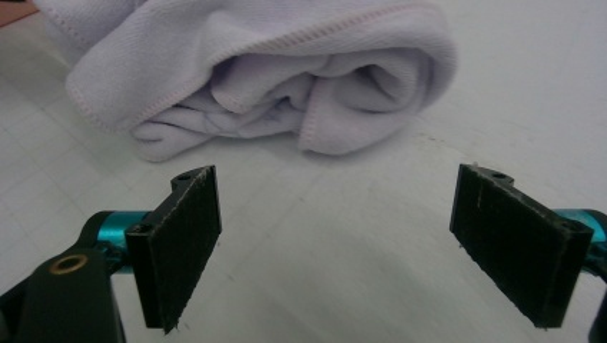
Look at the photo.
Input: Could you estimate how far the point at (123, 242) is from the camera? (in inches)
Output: Somewhere near 2.7 in.
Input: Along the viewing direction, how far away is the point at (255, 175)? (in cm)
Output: Estimated at 16.4 cm.
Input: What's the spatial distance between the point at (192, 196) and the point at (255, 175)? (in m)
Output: They're about 0.083 m apart.
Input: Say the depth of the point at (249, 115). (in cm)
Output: It's about 16.3 cm away.
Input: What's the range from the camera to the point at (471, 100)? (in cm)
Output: Estimated at 18.4 cm.
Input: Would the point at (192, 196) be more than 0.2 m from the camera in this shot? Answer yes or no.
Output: No.
